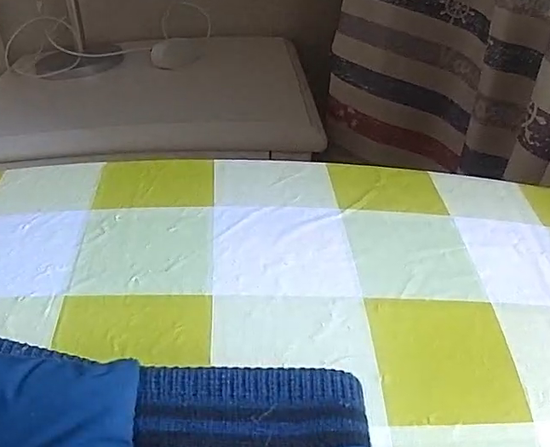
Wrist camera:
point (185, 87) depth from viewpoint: 731 mm
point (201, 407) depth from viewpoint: 121 mm
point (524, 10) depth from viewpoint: 417 mm
